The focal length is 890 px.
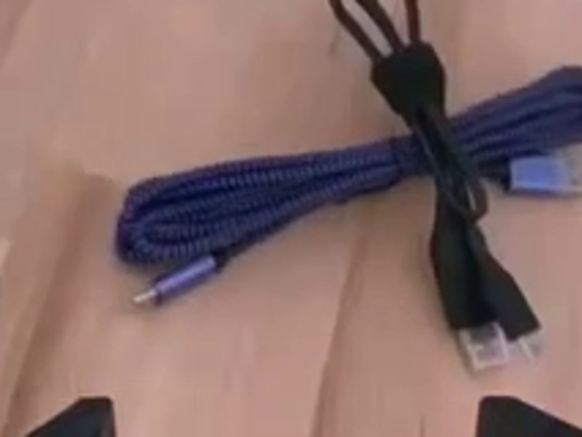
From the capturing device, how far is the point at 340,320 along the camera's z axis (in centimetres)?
25.7

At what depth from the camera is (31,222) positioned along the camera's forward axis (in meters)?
0.243

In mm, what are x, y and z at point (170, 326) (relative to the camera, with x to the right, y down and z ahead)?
(-34, 30, 242)

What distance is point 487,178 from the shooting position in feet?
0.950

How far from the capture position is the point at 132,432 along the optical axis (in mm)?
228

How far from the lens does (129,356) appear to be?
0.773ft

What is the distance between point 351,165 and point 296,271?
35 mm

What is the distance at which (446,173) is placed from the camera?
26.1cm

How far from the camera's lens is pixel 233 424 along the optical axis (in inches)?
9.32

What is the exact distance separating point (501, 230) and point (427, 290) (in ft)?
0.112

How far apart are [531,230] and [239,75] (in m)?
0.104

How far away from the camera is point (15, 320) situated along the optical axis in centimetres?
23.1

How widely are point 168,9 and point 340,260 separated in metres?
0.096

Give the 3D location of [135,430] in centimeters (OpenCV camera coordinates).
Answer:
(-4.1, 5.6, 22.9)

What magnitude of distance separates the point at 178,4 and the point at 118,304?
10.1cm

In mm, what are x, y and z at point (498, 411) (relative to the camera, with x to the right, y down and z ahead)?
(24, 23, 104)

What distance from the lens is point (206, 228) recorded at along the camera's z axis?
247mm
